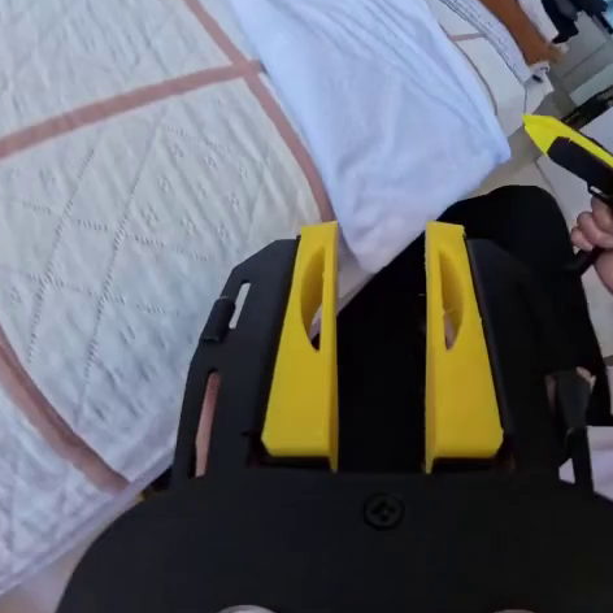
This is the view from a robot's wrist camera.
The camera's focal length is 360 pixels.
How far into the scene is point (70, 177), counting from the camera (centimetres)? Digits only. 16.5
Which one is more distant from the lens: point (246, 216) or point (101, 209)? point (246, 216)
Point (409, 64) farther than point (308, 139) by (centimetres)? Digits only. 9.3
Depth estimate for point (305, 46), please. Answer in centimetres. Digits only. 26.4
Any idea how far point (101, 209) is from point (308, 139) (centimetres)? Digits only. 15.1
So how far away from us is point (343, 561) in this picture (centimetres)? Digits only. 4.8
